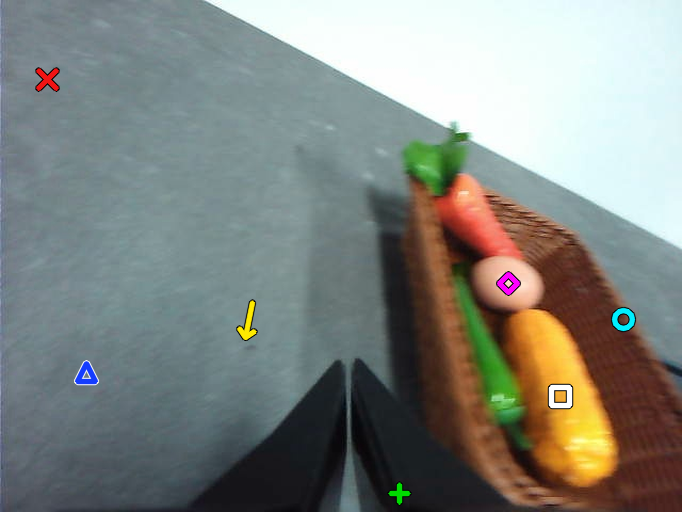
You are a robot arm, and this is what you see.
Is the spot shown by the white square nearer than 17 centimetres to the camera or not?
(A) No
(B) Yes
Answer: A
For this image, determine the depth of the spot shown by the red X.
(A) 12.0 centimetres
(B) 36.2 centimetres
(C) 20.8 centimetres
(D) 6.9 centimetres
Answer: B
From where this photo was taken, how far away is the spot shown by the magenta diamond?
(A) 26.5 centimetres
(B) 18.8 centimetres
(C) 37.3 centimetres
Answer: C
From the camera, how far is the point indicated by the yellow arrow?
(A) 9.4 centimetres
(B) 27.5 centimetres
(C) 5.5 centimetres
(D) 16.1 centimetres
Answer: B
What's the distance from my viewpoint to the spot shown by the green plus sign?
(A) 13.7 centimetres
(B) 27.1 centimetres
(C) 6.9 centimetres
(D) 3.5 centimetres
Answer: C
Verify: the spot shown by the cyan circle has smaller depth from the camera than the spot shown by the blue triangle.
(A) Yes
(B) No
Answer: B
